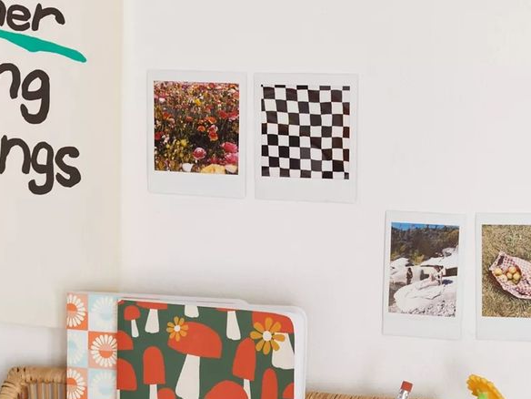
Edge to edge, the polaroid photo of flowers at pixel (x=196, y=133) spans 0.09 metres.
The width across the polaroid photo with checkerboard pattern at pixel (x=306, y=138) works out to 0.09 metres.
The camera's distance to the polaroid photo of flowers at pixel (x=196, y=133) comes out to 1.38 metres.
